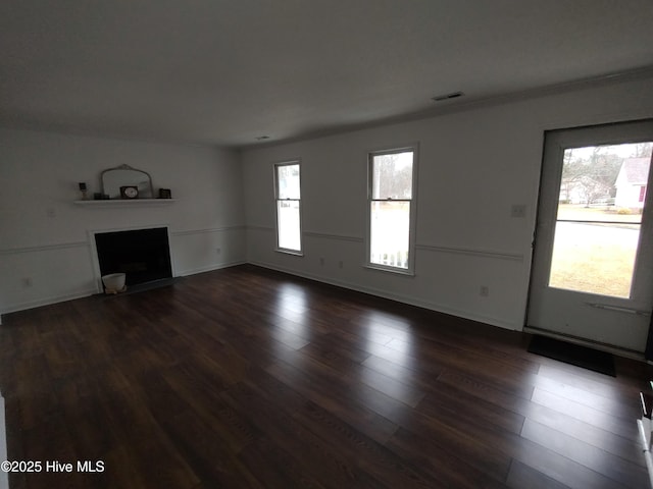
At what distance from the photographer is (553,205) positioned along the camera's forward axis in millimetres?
2840

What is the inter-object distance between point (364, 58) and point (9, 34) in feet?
6.93

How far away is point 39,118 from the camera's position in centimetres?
338

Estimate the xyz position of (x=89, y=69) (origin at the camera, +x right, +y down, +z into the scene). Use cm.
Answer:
(-176, -130, 213)

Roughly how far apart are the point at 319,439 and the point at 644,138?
136 inches

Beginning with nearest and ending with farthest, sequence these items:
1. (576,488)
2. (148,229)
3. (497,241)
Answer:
1. (576,488)
2. (497,241)
3. (148,229)

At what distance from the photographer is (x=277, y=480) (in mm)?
1521

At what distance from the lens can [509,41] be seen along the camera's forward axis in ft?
5.93

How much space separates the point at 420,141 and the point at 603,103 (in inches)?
63.9

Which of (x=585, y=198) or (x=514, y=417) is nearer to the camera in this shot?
(x=514, y=417)

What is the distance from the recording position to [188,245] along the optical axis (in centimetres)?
553

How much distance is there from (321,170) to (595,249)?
3500mm

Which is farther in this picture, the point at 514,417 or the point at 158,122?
the point at 158,122

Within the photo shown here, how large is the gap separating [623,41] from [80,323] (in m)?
5.59

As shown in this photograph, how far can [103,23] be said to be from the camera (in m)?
1.58

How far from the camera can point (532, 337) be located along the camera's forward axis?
9.69 ft

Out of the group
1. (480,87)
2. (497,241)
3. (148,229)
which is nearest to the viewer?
(480,87)

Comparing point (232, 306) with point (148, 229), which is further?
point (148, 229)

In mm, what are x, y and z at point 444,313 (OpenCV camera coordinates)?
(1473, 861, 3594)

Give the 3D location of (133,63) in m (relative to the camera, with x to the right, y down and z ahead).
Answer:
(-1.38, -1.29, 2.05)

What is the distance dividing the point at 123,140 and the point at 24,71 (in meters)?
2.66

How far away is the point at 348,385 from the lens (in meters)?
2.25

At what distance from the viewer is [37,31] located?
163 cm
